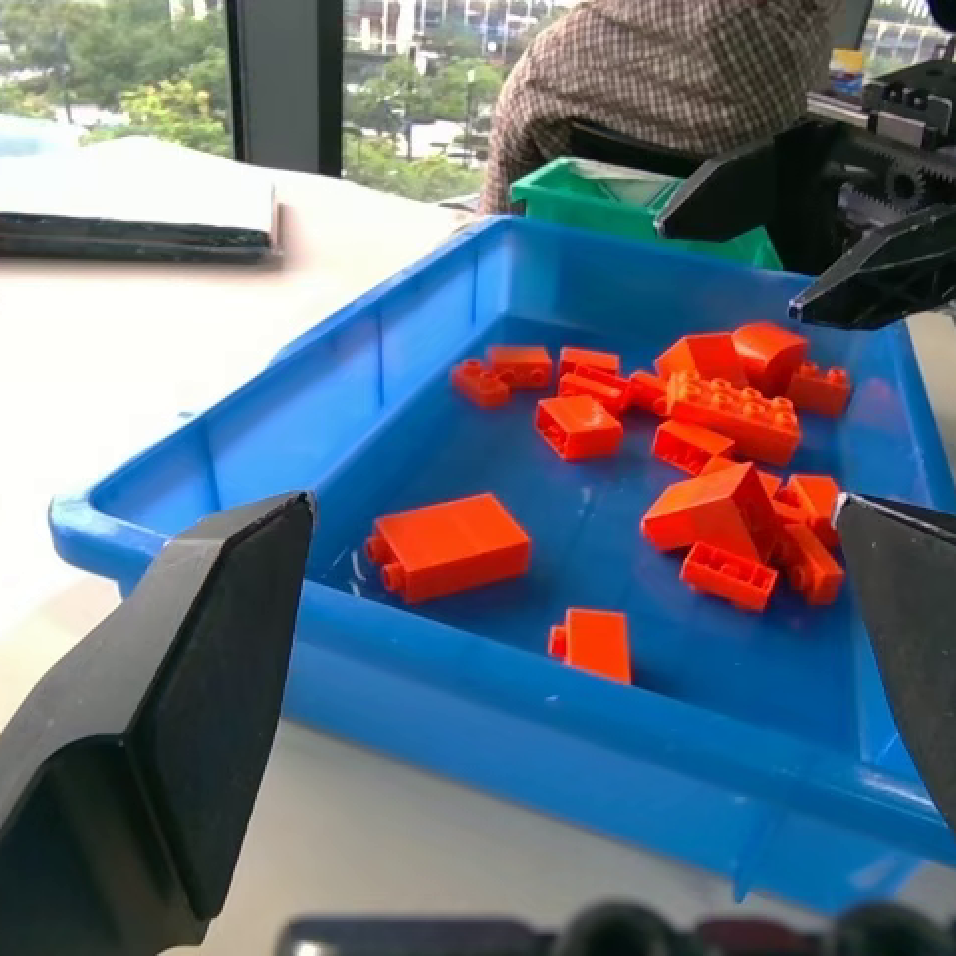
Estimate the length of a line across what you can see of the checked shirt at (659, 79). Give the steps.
True size: about 35.8 cm
Endpoints: (492, 119), (832, 39)
Size in the image = sqrt((832 - 492)^2 + (119 - 39)^2) = 349 px
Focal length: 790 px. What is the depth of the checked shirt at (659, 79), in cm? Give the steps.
Depth = focal length * true size / size in the image = 790 * 35.8 / 349 = 81.0 cm
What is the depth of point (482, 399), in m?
0.358
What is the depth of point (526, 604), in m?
0.247
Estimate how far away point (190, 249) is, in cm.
50.4
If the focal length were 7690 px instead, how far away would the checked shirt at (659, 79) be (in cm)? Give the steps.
Depth = focal length * true size / size in the image = 7690 * 35.8 / 349 = 788.8 cm
